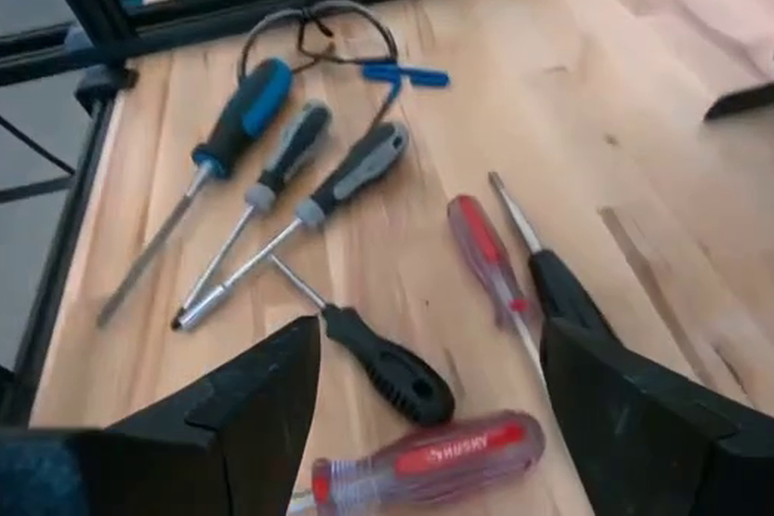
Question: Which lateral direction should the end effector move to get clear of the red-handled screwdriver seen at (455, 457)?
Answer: left

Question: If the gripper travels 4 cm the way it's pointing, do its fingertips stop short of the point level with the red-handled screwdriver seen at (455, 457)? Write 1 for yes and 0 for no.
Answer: 1

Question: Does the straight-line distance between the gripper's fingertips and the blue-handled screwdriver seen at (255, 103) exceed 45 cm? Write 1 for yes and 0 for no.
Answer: 0

